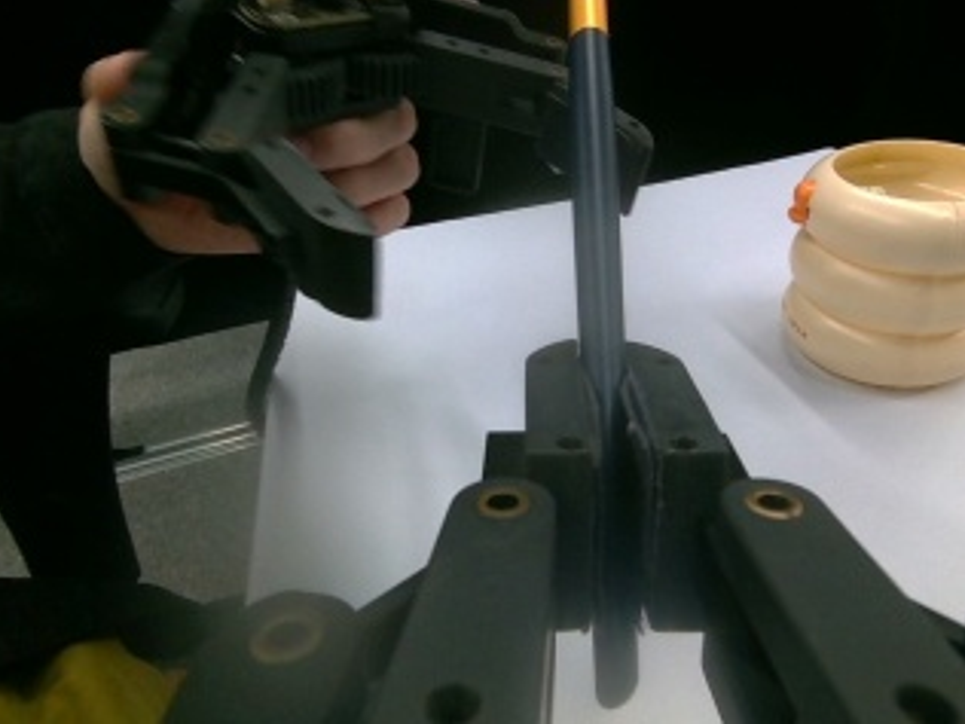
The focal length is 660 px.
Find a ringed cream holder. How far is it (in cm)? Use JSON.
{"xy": [914, 212], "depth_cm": 27.8}
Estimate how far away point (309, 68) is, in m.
0.186
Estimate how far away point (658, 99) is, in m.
0.936
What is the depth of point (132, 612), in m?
0.385
